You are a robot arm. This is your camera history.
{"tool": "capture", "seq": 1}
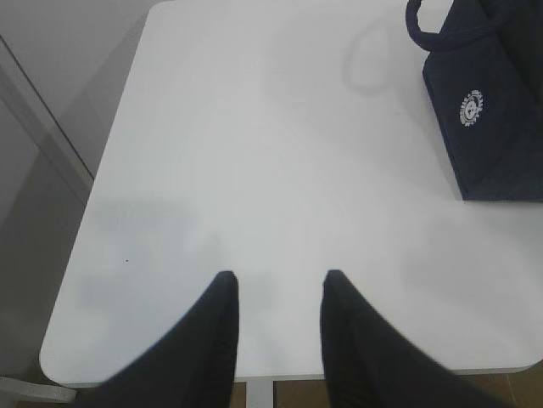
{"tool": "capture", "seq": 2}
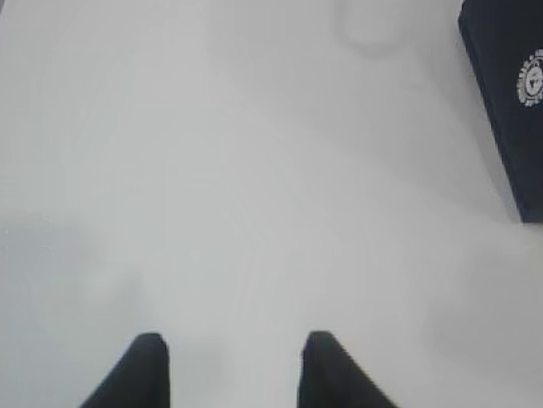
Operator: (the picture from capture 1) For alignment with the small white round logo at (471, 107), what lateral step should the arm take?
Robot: 16.4 centimetres to the right
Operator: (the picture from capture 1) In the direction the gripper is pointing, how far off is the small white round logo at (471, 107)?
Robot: About 25.7 centimetres
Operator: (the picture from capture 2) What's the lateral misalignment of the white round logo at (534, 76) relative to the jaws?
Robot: 16.4 centimetres to the right
